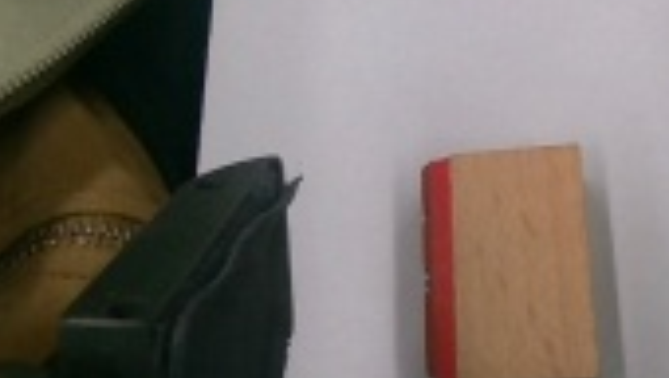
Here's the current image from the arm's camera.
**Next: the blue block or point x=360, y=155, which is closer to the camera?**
I can't find the blue block in this picture.

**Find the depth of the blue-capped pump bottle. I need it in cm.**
I can't answer that: there isn't a blue-capped pump bottle in the photo.

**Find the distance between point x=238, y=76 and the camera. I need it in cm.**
16.1 cm.

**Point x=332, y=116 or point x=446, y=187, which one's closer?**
Point x=446, y=187.

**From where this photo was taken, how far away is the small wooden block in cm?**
12.3 cm.

